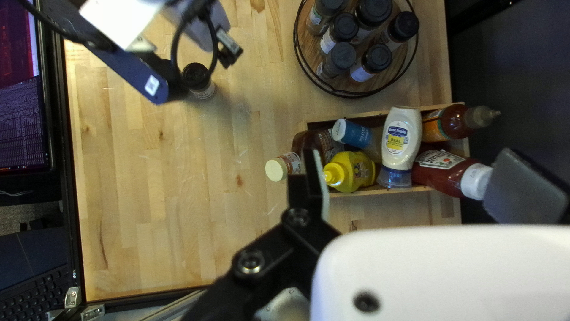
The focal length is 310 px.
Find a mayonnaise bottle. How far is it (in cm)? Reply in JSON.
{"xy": [402, 125], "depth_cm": 50.8}
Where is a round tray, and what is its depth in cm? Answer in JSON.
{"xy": [339, 86], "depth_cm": 61.4}
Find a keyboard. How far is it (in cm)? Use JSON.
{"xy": [34, 297], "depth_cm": 74.6}
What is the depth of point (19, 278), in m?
0.77
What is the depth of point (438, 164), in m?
0.51
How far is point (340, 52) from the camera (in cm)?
49.6
